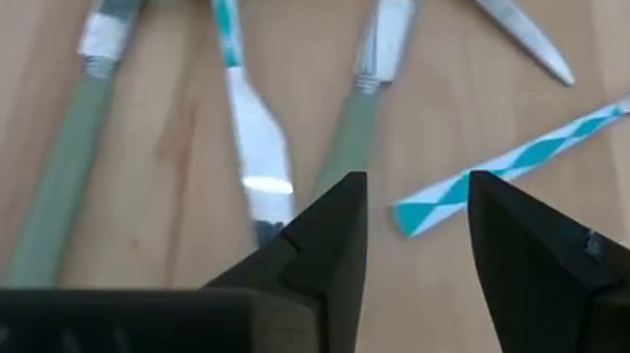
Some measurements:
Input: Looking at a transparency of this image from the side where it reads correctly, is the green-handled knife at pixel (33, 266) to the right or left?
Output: Left.
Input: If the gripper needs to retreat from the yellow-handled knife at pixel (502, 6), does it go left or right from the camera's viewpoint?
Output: Left.
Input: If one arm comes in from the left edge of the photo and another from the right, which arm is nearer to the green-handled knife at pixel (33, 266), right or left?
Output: Left.
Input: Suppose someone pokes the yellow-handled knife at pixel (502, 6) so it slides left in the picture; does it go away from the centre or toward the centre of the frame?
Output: Toward the centre.
